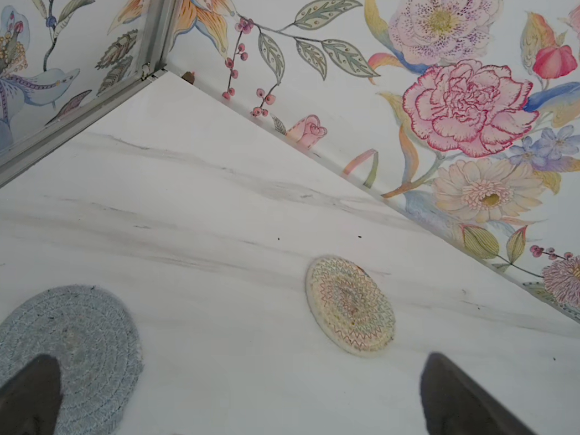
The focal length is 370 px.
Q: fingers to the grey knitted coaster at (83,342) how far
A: 23.4 cm.
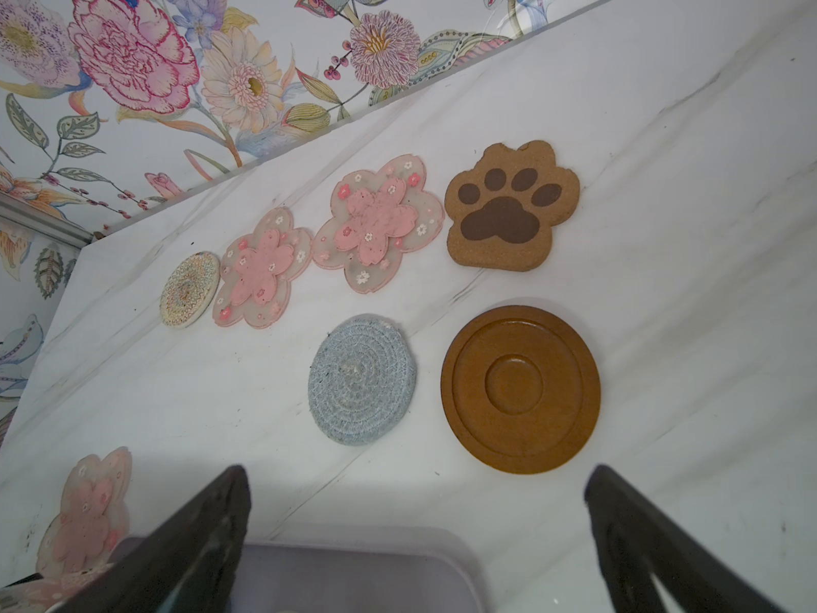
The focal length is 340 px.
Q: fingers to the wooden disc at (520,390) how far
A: 16.8 cm.
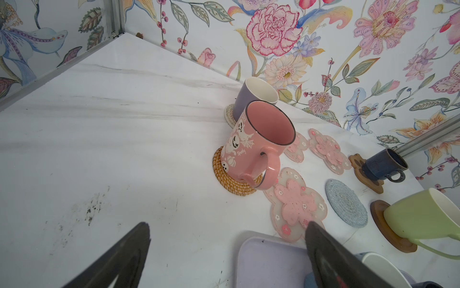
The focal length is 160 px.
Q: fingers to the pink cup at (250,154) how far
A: 15.4 cm.
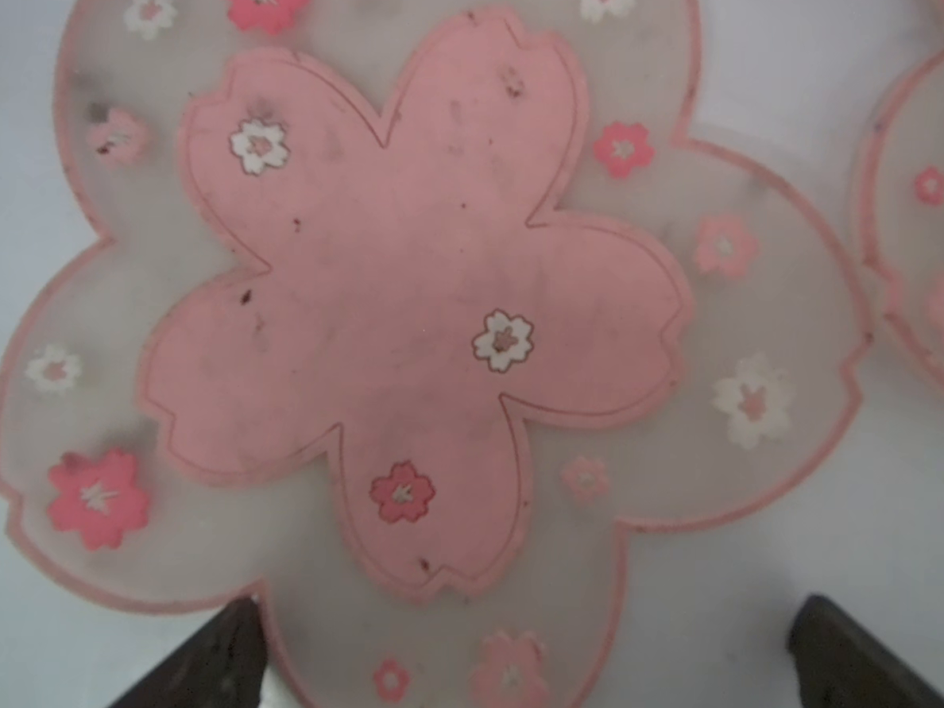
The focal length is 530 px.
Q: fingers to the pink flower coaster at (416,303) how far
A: 5.7 cm.
